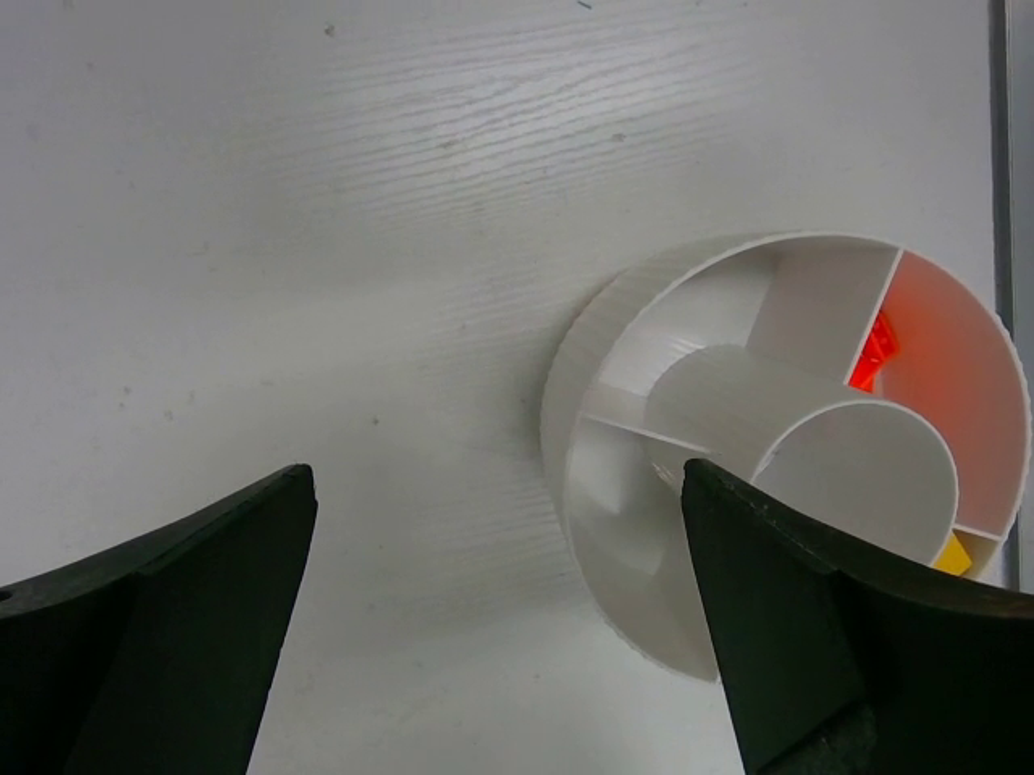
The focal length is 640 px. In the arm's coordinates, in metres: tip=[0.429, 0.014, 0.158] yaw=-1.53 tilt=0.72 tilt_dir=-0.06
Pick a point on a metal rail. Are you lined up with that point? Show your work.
Metal rail: pixel (1010, 242)
Going straight down, the gripper lands at: (483, 390)
Error right in the picture ≈ 0.242 m
Error up in the picture ≈ 0.060 m
Picture right, in the arm's axes = (cos(yaw), sin(yaw)) = (cos(-1.53), sin(-1.53)) = (0.041, -0.999)
Picture up, in the arm's axes = (-sin(yaw), cos(yaw)) = (0.999, 0.041)
Move = error right · picture right + error up · picture up = 0.242 · (0.041, -0.999) + 0.060 · (0.999, 0.041) = (0.070, -0.239) m
New position = tip + move = (0.429, 0.014) + (0.070, -0.239) = (0.499, -0.225) m
Length of the move = √(0.070² + (-0.239)²) = 0.249 m
Lined up (within 0.02 m)? 0.249 ≥ 0.02, so no
